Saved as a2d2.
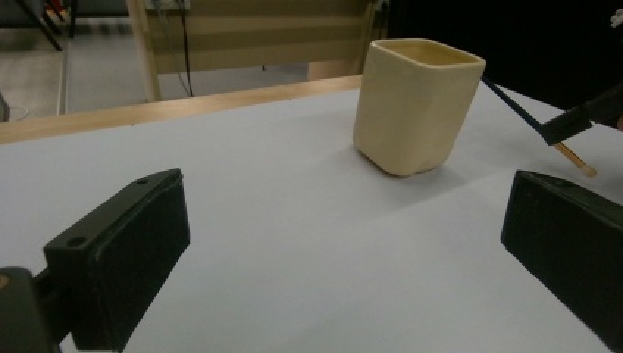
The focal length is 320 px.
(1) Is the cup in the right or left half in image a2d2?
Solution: right
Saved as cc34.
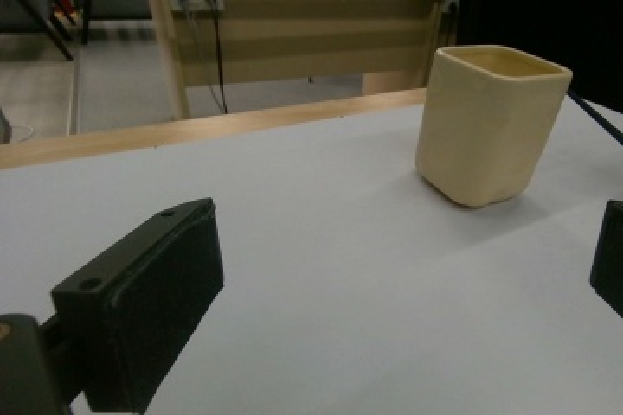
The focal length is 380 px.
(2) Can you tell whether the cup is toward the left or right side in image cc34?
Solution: right
